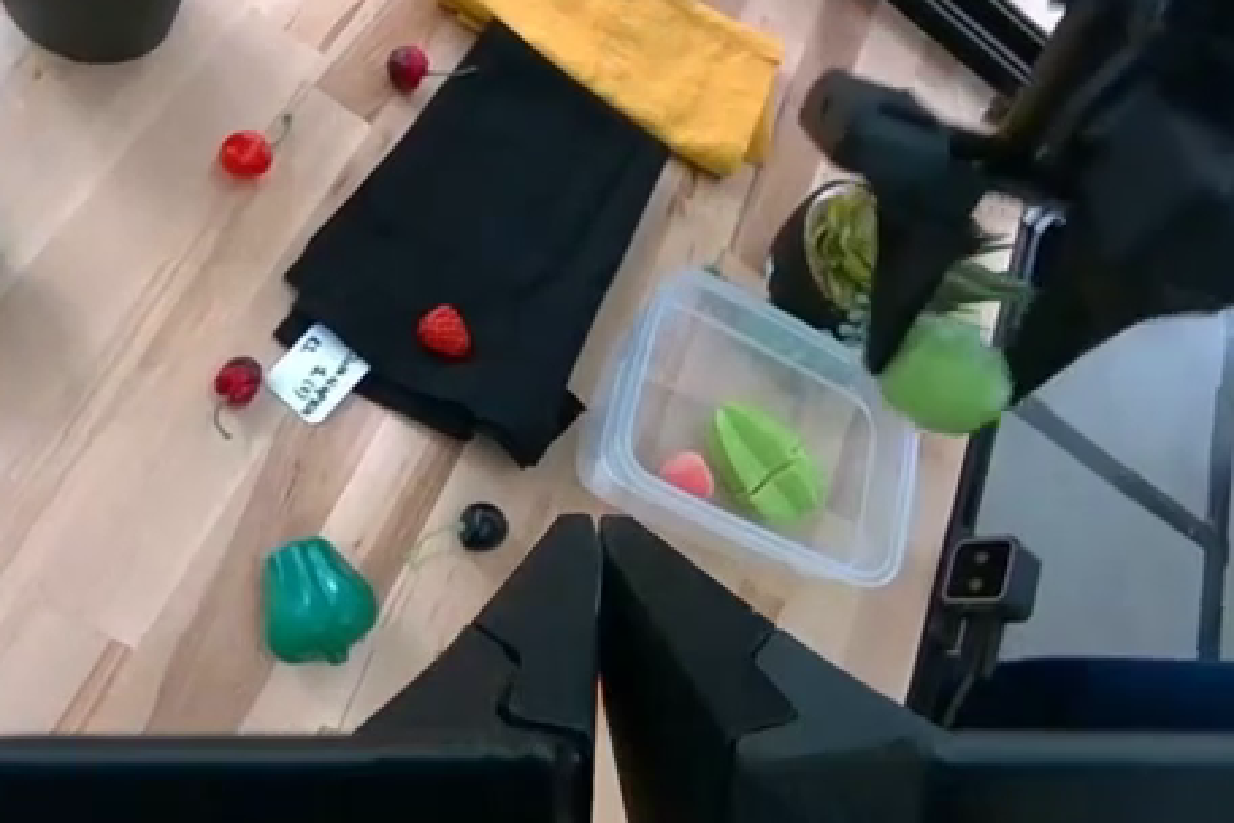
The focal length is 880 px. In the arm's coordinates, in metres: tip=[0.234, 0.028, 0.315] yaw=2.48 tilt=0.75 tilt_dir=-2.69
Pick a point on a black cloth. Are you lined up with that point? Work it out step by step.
Black cloth: at (512, 212)
Where the gripper would land if lowered straight down: (286, 651)
Offset right in the picture ≈ 0.109 m
Offset up in the picture ≈ 0.247 m
Picture right, in the arm's axes = (cos(yaw), sin(yaw)) = (cos(2.48), sin(2.48)) = (-0.789, 0.614)
Picture up, in the arm's axes = (-sin(yaw), cos(yaw)) = (-0.614, -0.789)
Move = offset right × picture right + offset up × picture up = 0.109 × (-0.789, 0.614) + 0.247 × (-0.614, -0.789) = (-0.238, -0.128) m
Goal = tip + move = (0.234, 0.028) + (-0.238, -0.128) = (-0.004, -0.100) m
Distance to move = √((-0.238)² + (-0.128)²) = 0.270 m
Lined up (within 0.02 m)? 0.270 ≥ 0.02, so no
